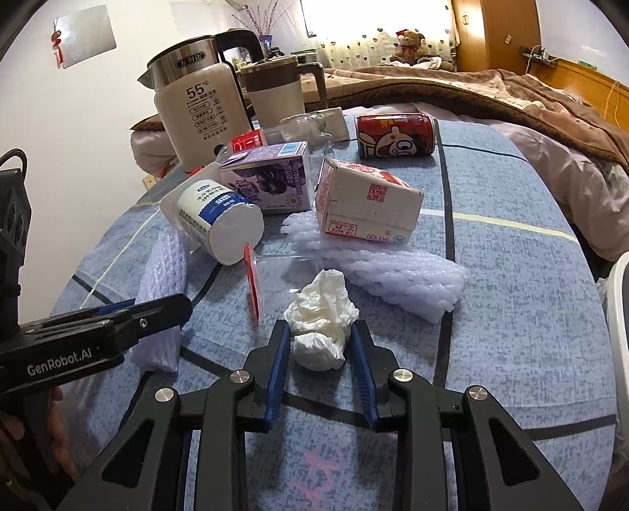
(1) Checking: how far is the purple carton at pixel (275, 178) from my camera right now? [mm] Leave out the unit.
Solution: 189
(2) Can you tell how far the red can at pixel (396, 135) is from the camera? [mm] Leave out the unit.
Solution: 231
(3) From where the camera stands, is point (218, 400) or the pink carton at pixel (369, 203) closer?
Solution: point (218, 400)
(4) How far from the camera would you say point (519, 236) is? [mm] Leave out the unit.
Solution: 146
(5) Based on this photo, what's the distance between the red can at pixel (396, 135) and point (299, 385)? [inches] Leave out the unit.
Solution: 9.5
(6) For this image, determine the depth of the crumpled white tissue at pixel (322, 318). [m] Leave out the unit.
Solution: 0.112
